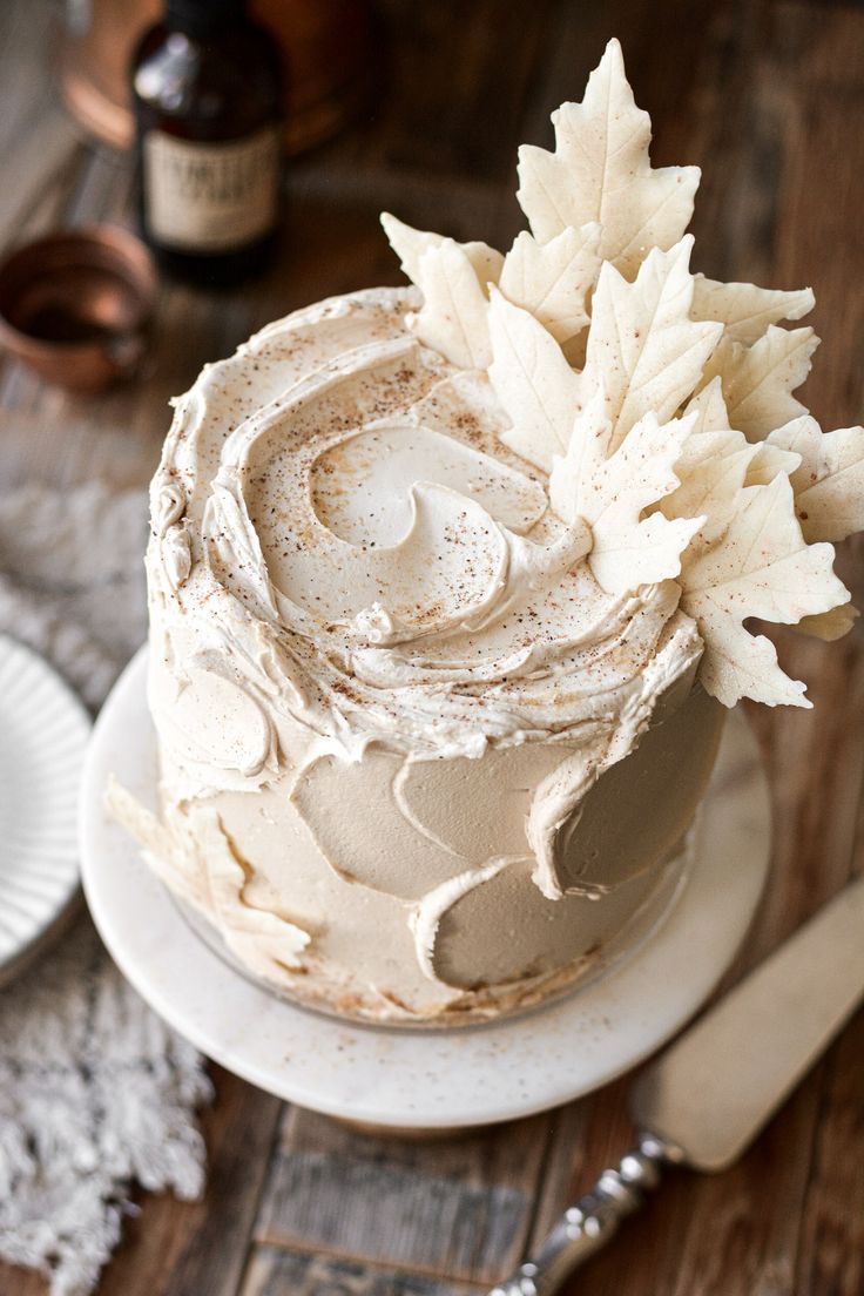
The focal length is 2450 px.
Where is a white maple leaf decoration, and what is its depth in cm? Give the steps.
Position in the image: (605, 173)
Edge pixels: (589, 76), (636, 265)
Size in the image = sqrt((636 - 589)**2 + (265 - 76)**2) = 195 px
Real size ~ 6.1 cm
Depth = focal length * real size / size in the image = 2450 * 6.1 / 195 = 76.6 cm
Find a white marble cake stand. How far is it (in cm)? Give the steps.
Position in the image: (412, 1055)
Edge pixels: (107, 942), (713, 983)
Size in the image = sqrt((713 - 107)**2 + (983 - 942)**2) = 607 px
Real size ~ 21.5 cm
Depth = focal length * real size / size in the image = 2450 * 21.5 / 607 = 86.8 cm
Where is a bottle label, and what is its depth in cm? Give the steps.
Position in the image: (210, 190)
Edge pixels: (144, 198), (277, 183)
Size in the image = sqrt((277 - 144)**2 + (198 - 183)**2) = 134 px
Real size ~ 6.1 cm
Depth = focal length * real size / size in the image = 2450 * 6.1 / 134 = 111.5 cm
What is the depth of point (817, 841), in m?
1.029
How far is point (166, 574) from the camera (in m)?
0.756
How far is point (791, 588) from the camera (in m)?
0.738
